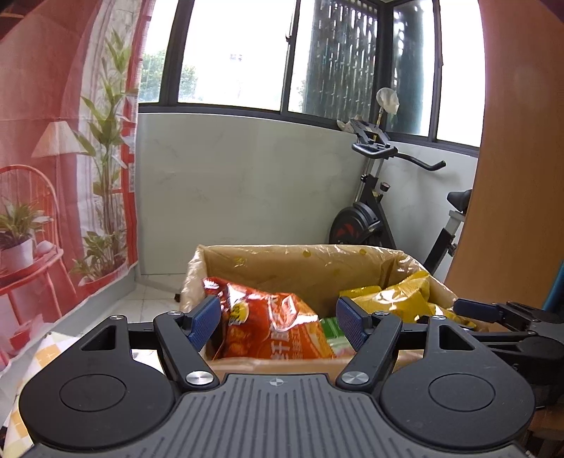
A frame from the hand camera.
From the look of it, the orange bag at [267, 323] is 0.20 m from the camera.
In camera coordinates, pixel [221, 236] has a depth of 1.61 m.
Between the lined box at [299, 260] and pixel [449, 55], the one more in the foreground is the lined box at [299, 260].
